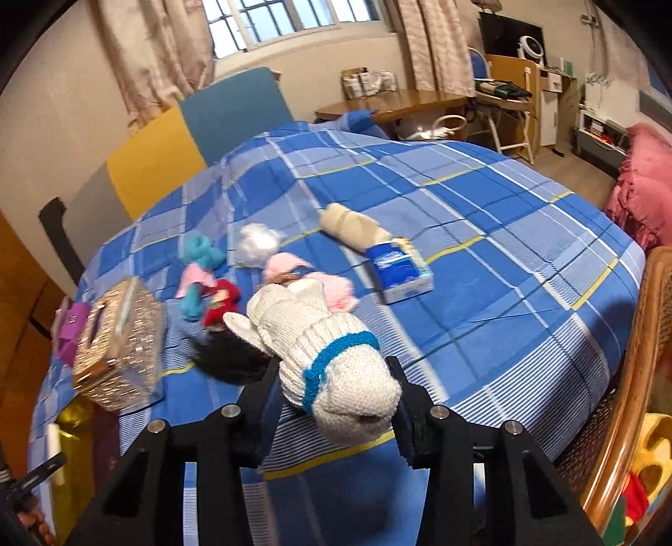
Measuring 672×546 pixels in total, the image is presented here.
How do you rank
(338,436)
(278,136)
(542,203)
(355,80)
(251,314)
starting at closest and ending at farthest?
1. (338,436)
2. (251,314)
3. (542,203)
4. (278,136)
5. (355,80)

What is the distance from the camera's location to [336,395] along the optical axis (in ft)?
0.278

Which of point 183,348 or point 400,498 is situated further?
point 183,348

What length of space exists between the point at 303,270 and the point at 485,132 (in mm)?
1777

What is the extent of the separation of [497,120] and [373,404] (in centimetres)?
197.3

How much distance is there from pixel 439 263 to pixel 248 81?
98.5 centimetres

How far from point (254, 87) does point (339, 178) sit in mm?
684

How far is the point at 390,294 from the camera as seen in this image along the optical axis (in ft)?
0.852

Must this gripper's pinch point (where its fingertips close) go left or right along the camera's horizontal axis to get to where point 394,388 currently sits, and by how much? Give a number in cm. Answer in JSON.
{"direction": "right", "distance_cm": 2.0}

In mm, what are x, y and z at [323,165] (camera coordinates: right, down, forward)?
(-22, -272, 502)

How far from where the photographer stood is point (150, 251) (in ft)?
1.850

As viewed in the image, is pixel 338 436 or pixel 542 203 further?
pixel 542 203

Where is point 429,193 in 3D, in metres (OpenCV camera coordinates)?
(0.156, -0.165, 0.384)

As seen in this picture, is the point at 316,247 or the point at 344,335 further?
the point at 316,247

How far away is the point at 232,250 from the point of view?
0.424 m

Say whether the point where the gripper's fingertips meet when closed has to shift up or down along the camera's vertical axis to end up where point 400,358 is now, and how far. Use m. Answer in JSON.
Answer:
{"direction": "down", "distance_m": 0.023}

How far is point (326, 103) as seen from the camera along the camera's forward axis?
1.070 meters

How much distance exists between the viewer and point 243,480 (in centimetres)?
18.0

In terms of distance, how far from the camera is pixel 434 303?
0.836 ft

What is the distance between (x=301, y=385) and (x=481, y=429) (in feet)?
0.226

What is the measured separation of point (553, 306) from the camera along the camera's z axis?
7.97 inches

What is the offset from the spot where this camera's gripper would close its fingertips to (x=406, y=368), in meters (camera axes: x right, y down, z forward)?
(0.063, 0.029, 0.087)

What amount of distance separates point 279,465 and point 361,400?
0.536 ft

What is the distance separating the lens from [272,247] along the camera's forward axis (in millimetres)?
364

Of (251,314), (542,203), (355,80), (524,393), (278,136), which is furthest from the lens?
(355,80)

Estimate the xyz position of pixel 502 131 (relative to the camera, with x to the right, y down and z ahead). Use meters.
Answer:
(1.198, -1.151, 1.272)

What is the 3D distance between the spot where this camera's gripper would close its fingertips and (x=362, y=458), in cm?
10.8
